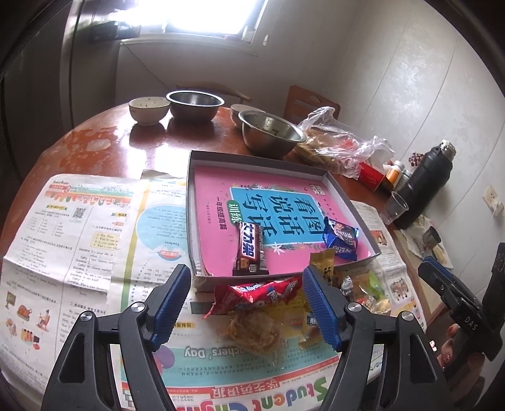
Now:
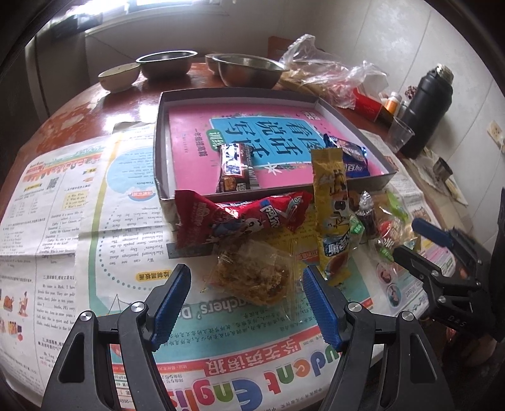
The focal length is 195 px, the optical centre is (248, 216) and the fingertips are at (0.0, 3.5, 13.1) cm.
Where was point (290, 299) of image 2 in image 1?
[277, 353]
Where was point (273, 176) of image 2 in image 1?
[277, 255]
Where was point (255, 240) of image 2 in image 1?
[258, 312]
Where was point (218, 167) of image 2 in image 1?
[235, 243]
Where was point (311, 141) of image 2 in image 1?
[312, 220]
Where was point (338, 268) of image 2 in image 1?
[315, 334]
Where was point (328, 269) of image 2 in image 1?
[307, 334]
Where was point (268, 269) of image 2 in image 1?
[265, 333]
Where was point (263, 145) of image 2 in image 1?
[272, 224]
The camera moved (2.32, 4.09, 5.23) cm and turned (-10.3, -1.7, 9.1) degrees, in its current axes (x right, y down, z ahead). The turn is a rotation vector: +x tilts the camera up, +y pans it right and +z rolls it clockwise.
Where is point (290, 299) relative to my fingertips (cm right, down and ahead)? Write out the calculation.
Same point in image 1: (277, 353)
Lens distortion: too large to triangulate
Estimated depth ≈ 14.2 cm
Right of the camera ≈ 3.3 cm
Down from the camera ≈ 6.6 cm
From the fingertips = (right, down, depth) - fingertips = (3.3, 6.6, 14.2) - (0.0, 3.5, 13.1) = (3.3, 3.1, 1.1) cm
Between the fingers? no
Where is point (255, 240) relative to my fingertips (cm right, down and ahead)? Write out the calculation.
Same point in image 1: (258, 312)
Lens distortion: too large to triangulate
Estimated depth ≈ 14.1 cm
Right of the camera = (x - centre x) * depth / focal length = (255 - 248) * 14.1 / 195 = 0.5 cm
Down from the camera = (y - centre y) * depth / focal length = (240 - 216) * 14.1 / 195 = 1.7 cm
From the fingertips = (right, down, depth) - fingertips = (0.5, 1.7, 14.1) - (0.0, 3.5, 13.1) = (0.5, -1.8, 1.0) cm
Between the fingers? maybe
